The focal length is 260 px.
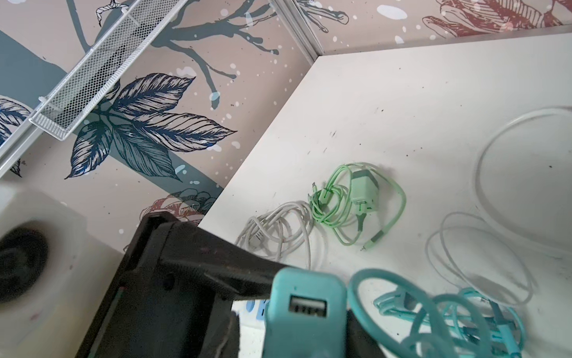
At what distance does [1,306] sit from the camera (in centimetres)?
7.3

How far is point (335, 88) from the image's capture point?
23.56 inches

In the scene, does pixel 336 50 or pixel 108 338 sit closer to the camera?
pixel 108 338

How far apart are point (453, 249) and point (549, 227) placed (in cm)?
8.5

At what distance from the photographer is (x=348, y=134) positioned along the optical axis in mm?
494

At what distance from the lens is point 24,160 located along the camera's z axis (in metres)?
0.52

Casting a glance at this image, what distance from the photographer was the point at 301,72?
789 mm

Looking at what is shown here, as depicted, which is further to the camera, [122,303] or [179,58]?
[179,58]

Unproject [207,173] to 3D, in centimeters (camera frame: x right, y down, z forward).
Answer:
(-21.1, -1.4, 71.7)

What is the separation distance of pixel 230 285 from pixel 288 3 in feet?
2.37

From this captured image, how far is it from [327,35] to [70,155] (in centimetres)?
66.1

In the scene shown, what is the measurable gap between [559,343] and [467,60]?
367 mm

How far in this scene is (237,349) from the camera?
3.55 inches

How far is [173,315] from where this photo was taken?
13.2 centimetres

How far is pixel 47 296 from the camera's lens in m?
0.08

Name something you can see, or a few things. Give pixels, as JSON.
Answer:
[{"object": "teal cable", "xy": [445, 328]}, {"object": "grey cable", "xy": [273, 230]}]

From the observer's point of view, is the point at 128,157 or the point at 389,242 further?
the point at 128,157

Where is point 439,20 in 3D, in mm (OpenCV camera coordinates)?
(286, -276, 477)
